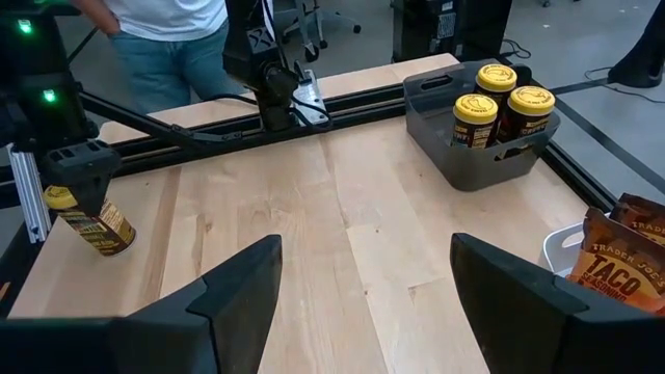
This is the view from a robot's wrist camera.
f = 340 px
Q: From the camera's view, which way, right or left, would the gripper need to slide to meet the carried packet at column 638, row 212?
[1] left
[2] right
A: [2] right
Q: If the carried packet at column 638, row 212 slid sideways at a constant speed, which way, right or left, would get it out of the photo later?
[1] right
[2] left
A: [2] left
Q: Suppose the grey bin at column 470, row 166 and a cup placed at the exact middle of the image trade positions. Which way does the cup travel, right or left?
[1] left
[2] right
A: [2] right
